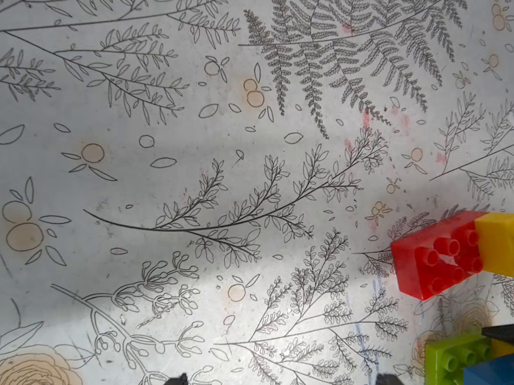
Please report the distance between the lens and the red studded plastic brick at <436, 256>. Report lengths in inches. About 6.6 inches.
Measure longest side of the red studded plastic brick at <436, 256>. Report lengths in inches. Somewhere around 2.0 inches.
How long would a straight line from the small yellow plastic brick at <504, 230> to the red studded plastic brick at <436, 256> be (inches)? Roughly 1.6 inches.
